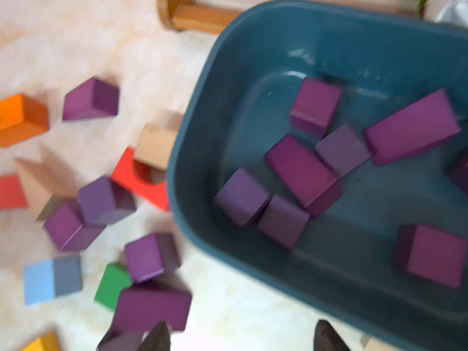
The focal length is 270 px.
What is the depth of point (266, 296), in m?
0.214
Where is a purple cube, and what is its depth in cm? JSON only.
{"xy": [417, 127], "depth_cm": 18.2}
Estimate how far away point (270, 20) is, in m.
0.188
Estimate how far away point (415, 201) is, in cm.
20.2
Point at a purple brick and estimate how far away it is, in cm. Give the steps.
Location: (306, 175)
Edges: (276, 143), (331, 205)
Span in pixels = sqrt((331 - 276)^2 + (205 - 143)^2) = 83 px
Real span ≈ 6.1 cm
Depth = focal length * real span / span in pixels = 270 * 6.1 / 83 = 19.8 cm
